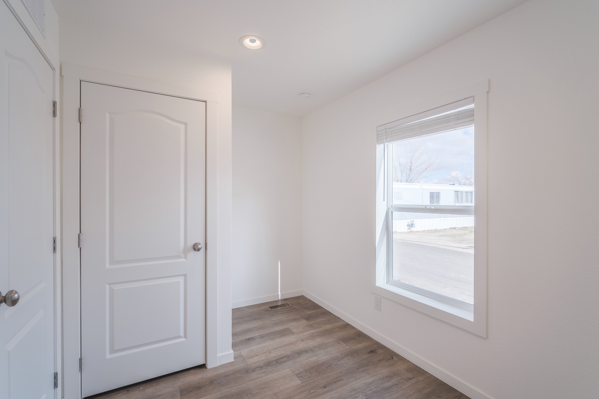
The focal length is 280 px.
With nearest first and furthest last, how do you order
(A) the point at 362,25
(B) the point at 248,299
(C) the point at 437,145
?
1. (A) the point at 362,25
2. (C) the point at 437,145
3. (B) the point at 248,299

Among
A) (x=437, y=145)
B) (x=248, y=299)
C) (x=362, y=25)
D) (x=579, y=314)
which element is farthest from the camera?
(x=248, y=299)

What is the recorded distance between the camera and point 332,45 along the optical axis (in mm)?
2160

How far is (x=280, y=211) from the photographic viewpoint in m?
3.88

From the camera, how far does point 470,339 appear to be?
1.89m

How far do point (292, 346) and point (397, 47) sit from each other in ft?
8.86

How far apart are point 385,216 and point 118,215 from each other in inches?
89.0

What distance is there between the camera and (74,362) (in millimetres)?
1827

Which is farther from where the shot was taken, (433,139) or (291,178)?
(291,178)

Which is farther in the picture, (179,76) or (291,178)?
(291,178)

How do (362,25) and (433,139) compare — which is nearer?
(362,25)

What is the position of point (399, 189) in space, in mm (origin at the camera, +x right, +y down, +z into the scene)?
(942, -94, 2629)

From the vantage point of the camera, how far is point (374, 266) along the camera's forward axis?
2737mm

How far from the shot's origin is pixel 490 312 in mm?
1789

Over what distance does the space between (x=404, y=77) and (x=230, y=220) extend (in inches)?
76.8

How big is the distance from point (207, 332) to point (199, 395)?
0.43 meters

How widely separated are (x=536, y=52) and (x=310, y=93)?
6.53 feet

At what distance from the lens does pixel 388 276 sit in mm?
2738

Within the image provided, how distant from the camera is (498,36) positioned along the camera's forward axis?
1.79 metres

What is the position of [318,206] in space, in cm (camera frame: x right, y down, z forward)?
(25, 9, 368)

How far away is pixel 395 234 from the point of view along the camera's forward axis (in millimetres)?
2661

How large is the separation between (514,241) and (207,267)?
2.15m

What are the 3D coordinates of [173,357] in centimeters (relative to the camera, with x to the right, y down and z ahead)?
(-96, 121, 214)
